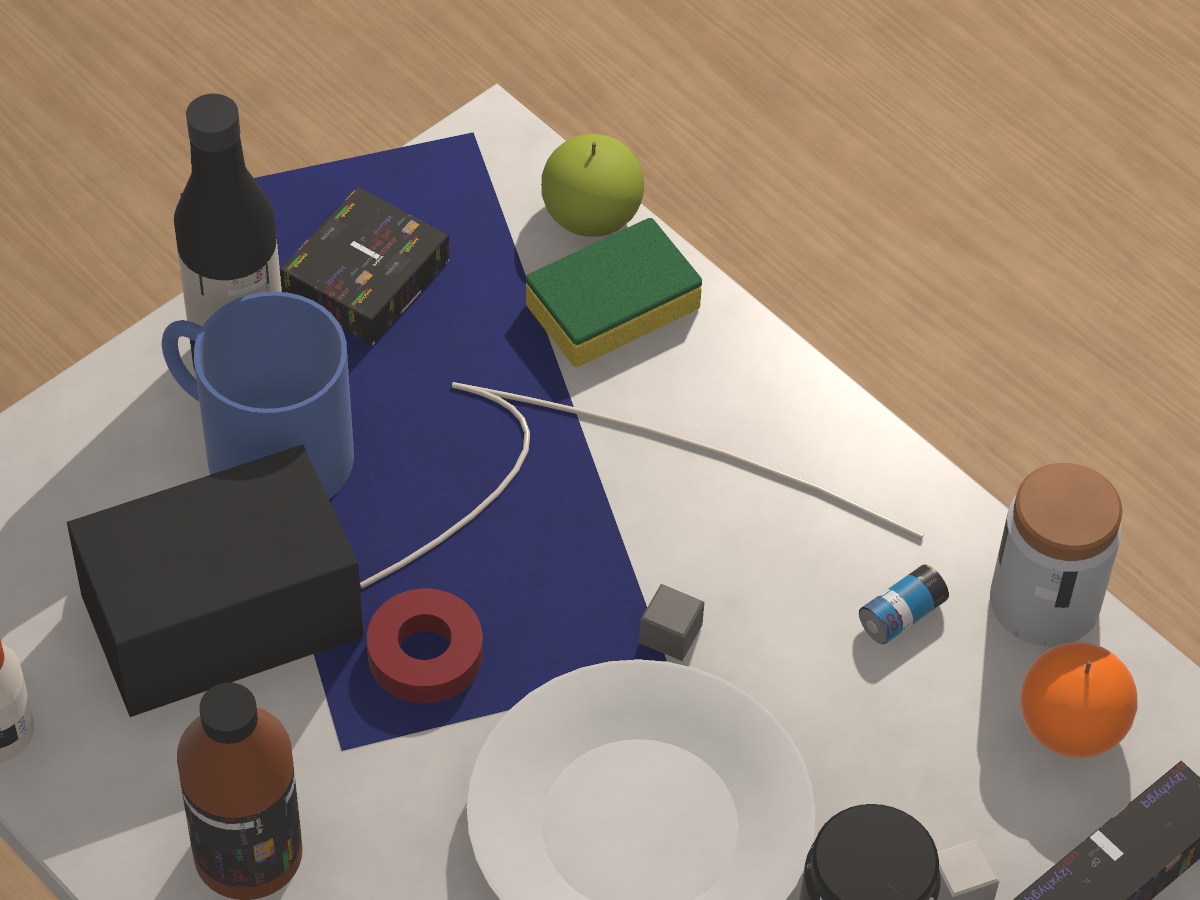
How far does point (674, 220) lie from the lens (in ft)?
9.510

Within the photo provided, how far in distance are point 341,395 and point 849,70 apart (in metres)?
1.255

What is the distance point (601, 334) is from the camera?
198.0 centimetres

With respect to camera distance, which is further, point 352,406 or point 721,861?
point 352,406

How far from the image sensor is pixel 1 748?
1.805m

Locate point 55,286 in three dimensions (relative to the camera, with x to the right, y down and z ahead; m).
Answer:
(-0.492, -0.148, 2.836)

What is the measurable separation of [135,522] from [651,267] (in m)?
0.388

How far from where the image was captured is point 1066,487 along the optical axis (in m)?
1.817

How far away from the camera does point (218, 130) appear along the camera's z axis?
5.894ft

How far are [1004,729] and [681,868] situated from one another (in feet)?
0.704

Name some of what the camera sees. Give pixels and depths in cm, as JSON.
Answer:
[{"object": "block", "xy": [671, 622], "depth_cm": 184.9}]

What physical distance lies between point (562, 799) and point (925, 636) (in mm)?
246

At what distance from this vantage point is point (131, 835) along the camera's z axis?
5.874ft

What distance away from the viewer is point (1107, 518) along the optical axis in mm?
1805

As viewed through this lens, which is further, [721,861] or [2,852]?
[2,852]

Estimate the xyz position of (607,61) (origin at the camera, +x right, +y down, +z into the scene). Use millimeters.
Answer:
(7, -373, 3013)

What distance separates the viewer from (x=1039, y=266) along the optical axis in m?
2.877

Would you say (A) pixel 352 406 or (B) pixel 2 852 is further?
(B) pixel 2 852
